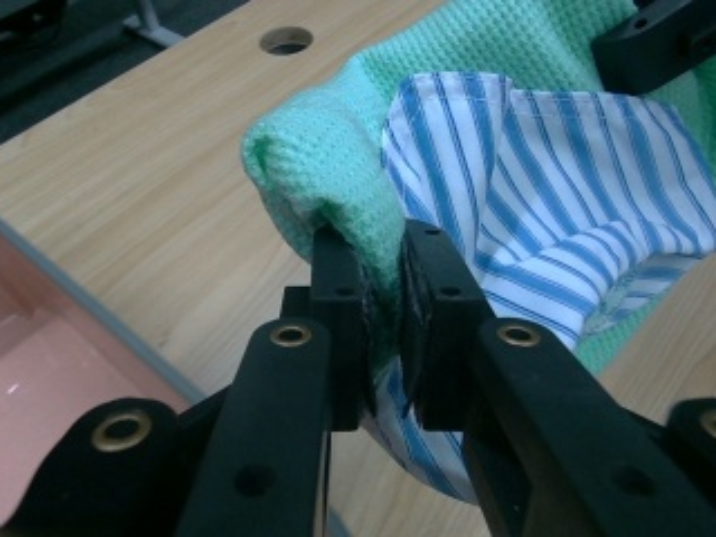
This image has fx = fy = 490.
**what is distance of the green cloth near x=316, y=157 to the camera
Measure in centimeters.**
9.5 centimeters

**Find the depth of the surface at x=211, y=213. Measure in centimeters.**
32.2 centimeters

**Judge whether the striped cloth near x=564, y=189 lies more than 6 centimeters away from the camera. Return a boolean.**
True

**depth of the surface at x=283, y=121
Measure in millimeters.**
98 millimeters

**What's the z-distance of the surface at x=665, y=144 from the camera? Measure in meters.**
0.138 meters

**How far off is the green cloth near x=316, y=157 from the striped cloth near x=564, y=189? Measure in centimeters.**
7.7 centimeters

